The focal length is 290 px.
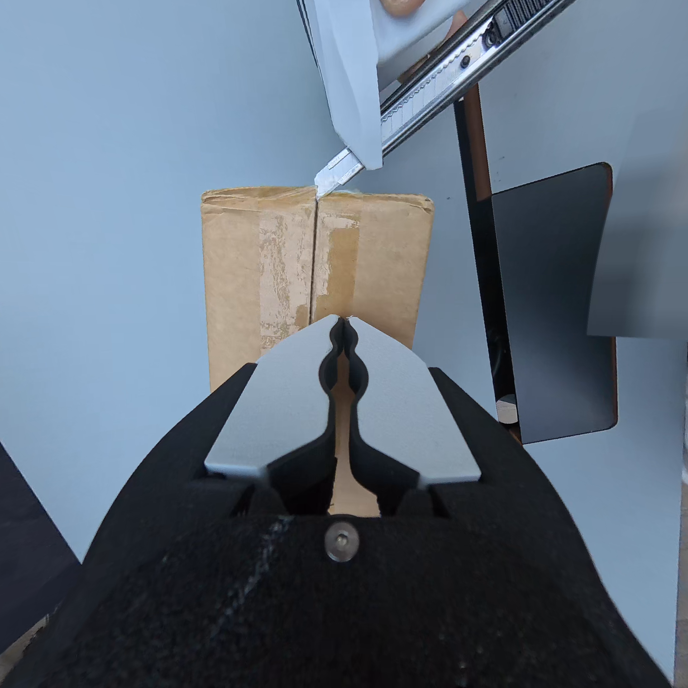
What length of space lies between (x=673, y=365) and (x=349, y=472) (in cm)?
34.0

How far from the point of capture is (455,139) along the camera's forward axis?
0.781ft

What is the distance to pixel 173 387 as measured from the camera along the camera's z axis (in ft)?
1.046

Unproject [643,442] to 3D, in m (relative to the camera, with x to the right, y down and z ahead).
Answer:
(0.316, 0.104, 0.304)

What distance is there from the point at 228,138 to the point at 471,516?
310mm

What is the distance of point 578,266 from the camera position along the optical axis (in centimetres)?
26.0

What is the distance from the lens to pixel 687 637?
4.630 feet

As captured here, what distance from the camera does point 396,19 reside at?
94mm

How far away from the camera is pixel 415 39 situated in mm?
97

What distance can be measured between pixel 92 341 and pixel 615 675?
410mm

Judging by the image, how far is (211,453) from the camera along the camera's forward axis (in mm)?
67

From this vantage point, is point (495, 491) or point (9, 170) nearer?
point (495, 491)

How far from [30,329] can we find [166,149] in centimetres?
24.4

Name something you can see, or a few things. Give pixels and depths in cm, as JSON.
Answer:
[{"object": "snap-off utility knife", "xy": [439, 87], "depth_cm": 11.1}, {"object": "pale blue-grey tabletop", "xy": [130, 149], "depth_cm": 25.5}, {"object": "cardboard box", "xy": [316, 268], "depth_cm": 13.9}, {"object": "brown wooden strip", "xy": [476, 149], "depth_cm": 24.0}, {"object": "dark panel", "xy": [551, 327], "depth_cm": 27.6}, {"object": "slanted blade", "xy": [337, 172], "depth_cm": 12.8}]

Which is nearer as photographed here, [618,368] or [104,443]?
[618,368]

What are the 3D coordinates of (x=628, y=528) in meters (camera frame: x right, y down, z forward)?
(0.330, 0.214, 0.334)

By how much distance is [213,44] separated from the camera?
0.230 m

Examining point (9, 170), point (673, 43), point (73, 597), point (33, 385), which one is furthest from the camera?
point (33, 385)
